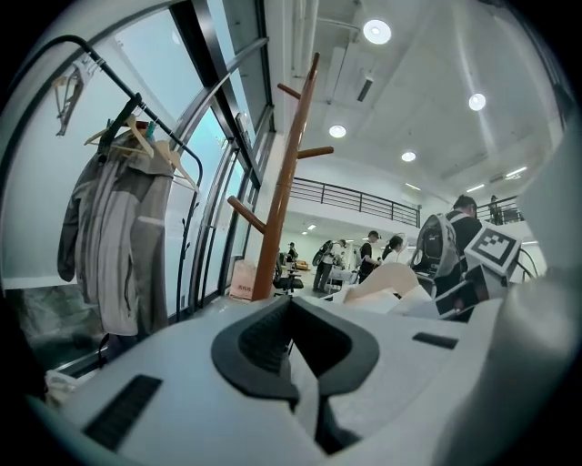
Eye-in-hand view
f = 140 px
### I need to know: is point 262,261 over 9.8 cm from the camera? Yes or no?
yes

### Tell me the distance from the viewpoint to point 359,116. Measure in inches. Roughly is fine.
133 in

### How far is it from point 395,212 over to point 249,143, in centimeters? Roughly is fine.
546 cm

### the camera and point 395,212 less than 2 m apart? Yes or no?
no

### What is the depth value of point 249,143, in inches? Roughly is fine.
80 in

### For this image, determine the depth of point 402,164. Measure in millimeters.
4475 mm

